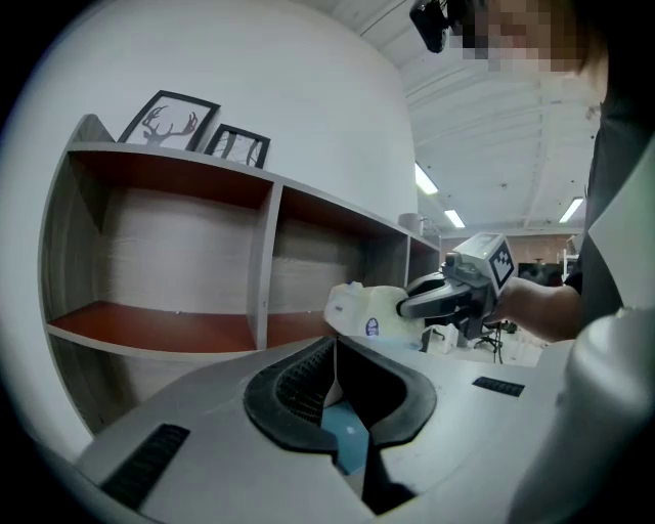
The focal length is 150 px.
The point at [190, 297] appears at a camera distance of 8 in.
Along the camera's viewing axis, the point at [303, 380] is 3 in out.
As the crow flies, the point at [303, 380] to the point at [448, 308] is 8 in.
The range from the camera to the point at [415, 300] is 7 in.
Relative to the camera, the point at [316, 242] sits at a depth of 14 in.
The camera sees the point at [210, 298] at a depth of 9 in.
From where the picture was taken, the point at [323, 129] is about 14 in away.
